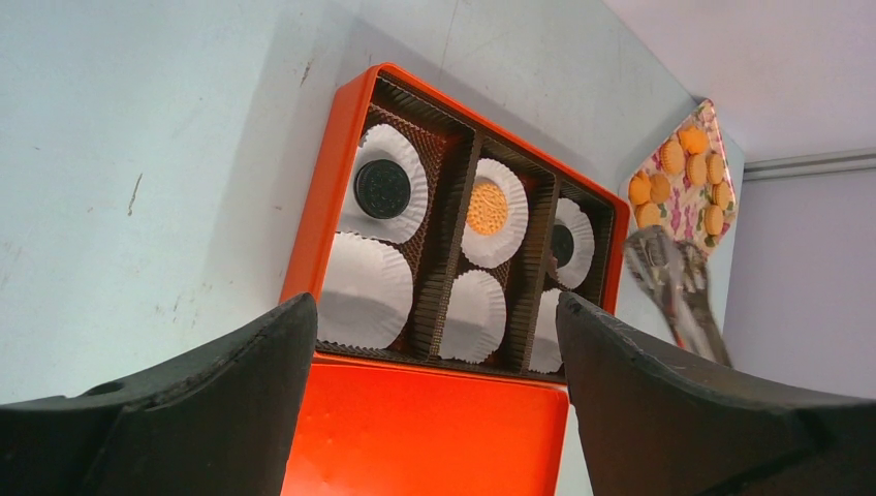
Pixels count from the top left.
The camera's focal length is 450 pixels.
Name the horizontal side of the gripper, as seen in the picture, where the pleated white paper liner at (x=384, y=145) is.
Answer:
left
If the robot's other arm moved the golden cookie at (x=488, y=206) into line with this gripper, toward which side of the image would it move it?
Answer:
left
